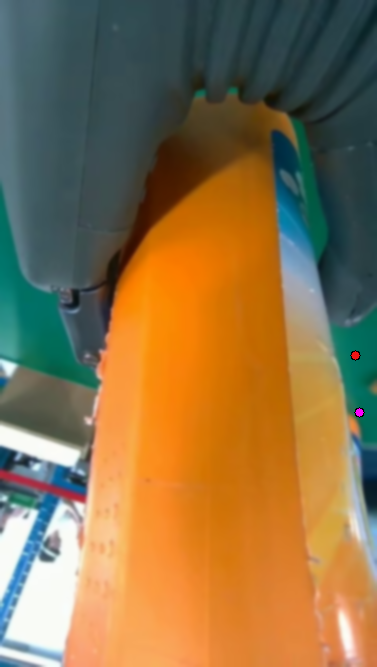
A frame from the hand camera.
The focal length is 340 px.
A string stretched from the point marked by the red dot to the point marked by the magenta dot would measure 16 cm.
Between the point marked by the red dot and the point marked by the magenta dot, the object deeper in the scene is the point marked by the magenta dot.
